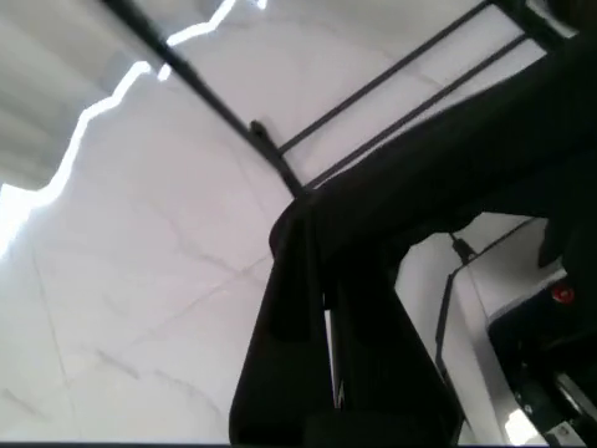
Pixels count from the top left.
The distance between the lens and pixel (138, 388) is 1.11 m.
Pixel (281, 153) appears at a camera distance of 1.16 m.
The distance from the camera to pixel (118, 256) is 1.21 m.
Taking depth into account, pixel (166, 194) and pixel (281, 153) are 0.38 m apart.
